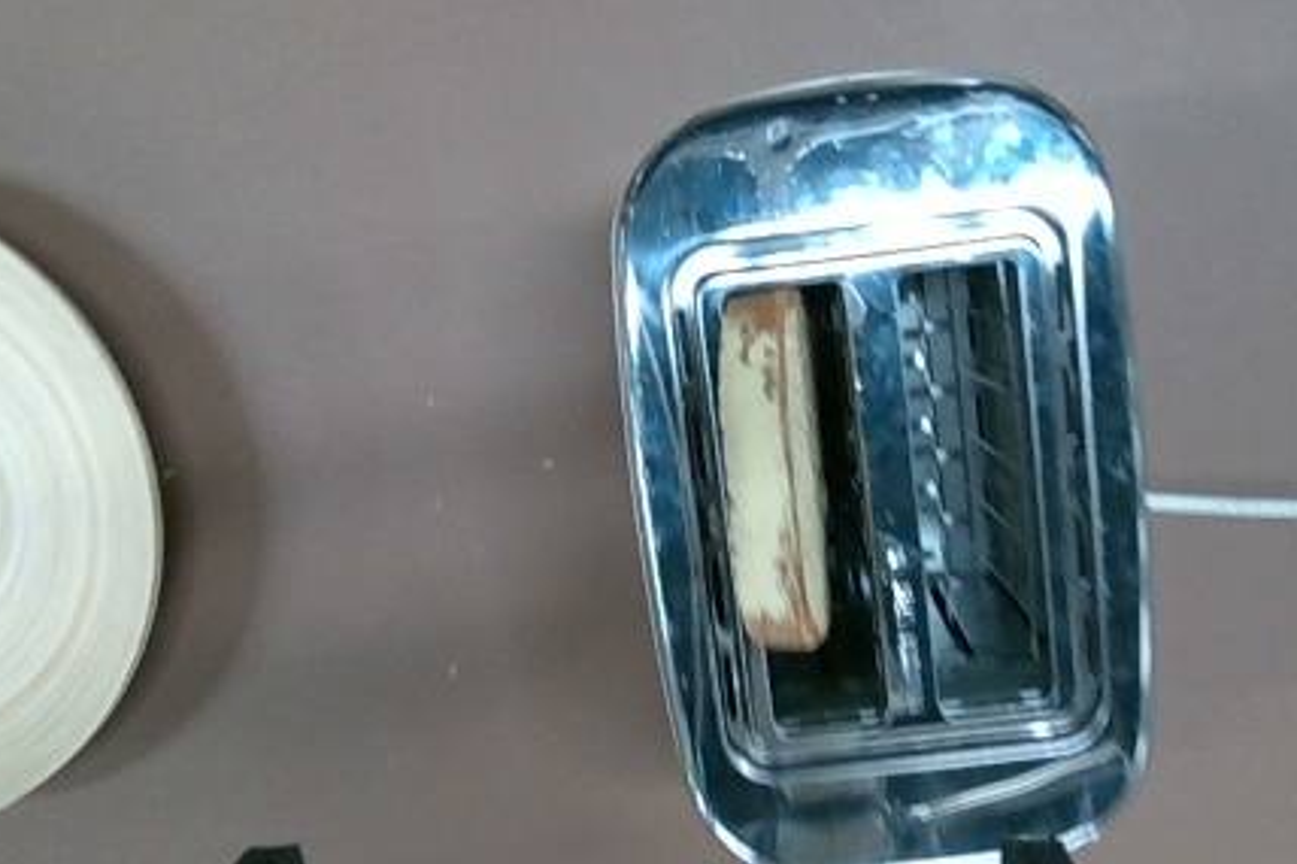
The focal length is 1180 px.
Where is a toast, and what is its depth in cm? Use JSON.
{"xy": [774, 504], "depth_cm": 33.3}
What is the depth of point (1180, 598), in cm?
53.7
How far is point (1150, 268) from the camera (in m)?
0.52
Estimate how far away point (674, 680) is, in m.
0.37
